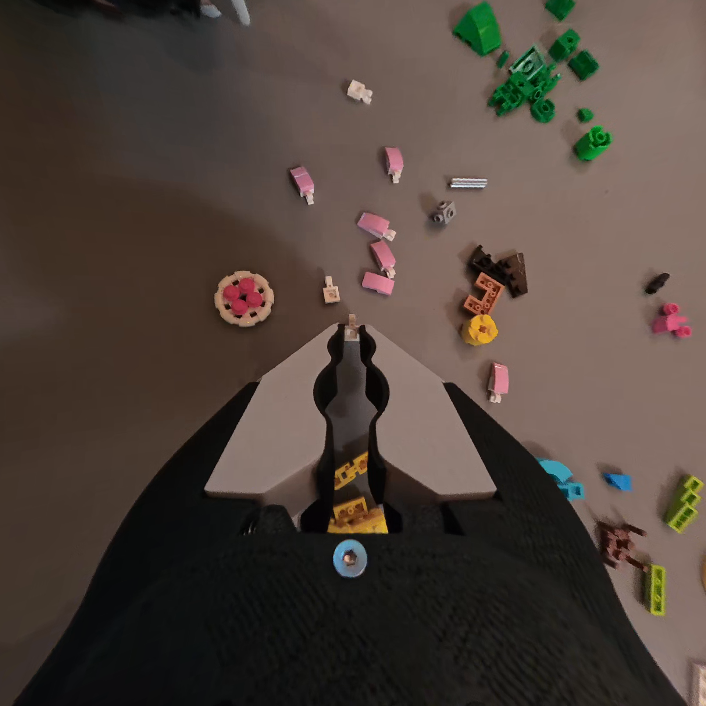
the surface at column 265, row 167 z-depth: 17 centimetres
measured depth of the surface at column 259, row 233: 16 centimetres
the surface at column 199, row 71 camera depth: 17 centimetres
